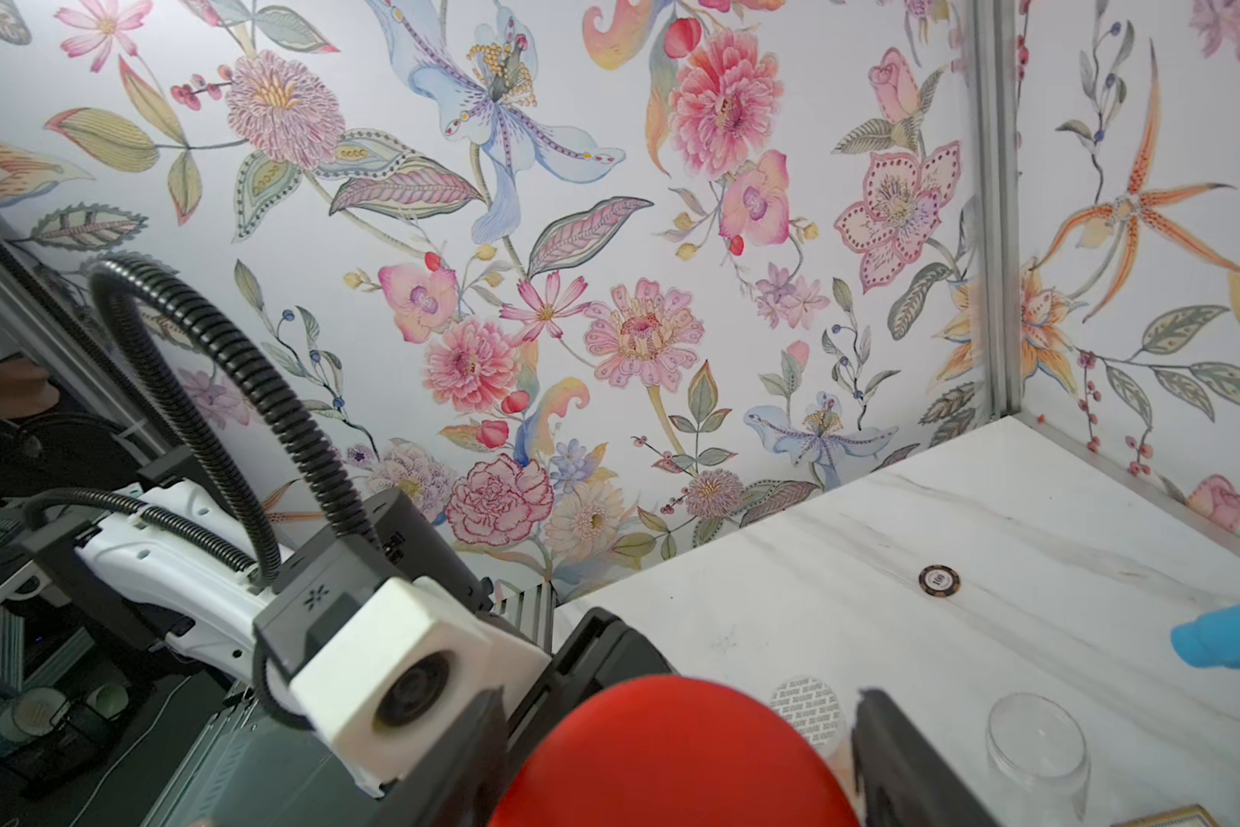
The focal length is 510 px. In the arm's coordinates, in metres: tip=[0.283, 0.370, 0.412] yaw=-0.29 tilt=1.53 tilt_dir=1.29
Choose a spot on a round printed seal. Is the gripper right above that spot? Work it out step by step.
Round printed seal: pixel (807, 704)
Spot straight below the gripper: (682, 730)
Error right in the picture ≈ 0.009 m
Error up in the picture ≈ 0.187 m
Picture right, in the arm's axes = (cos(yaw), sin(yaw)) = (cos(-0.29), sin(-0.29)) = (0.958, -0.286)
Picture up, in the arm's axes = (-sin(yaw), cos(yaw)) = (0.286, 0.958)
Move = error right × picture right + error up × picture up = 0.009 × (0.958, -0.286) + 0.187 × (0.286, 0.958) = (0.062, 0.177) m
New position = tip + move = (0.283, 0.370) + (0.062, 0.177) = (0.345, 0.547) m
Distance to move = √(0.062² + 0.177²) = 0.188 m
Lined up (within 0.02 m)? 0.188 ≥ 0.02, so no
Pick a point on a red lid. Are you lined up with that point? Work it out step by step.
Red lid: pixel (678, 809)
Spot straight below the gripper: (682, 730)
Error right in the picture ≈ 0.001 m
Error up in the picture ≈ -0.014 m
Picture right, in the arm's axes = (cos(yaw), sin(yaw)) = (cos(-0.29), sin(-0.29)) = (0.958, -0.286)
Picture up, in the arm's axes = (-sin(yaw), cos(yaw)) = (0.286, 0.958)
Move = error right × picture right + error up × picture up = 0.001 × (0.958, -0.286) + (-0.014) × (0.286, 0.958) = (-0.003, -0.014) m
New position = tip + move = (0.283, 0.370) + (-0.003, -0.014) = (0.280, 0.356) m
Distance to move = √((-0.003)² + (-0.014)²) = 0.014 m
Lined up (within 0.02 m)? 0.014 < 0.02, so yes
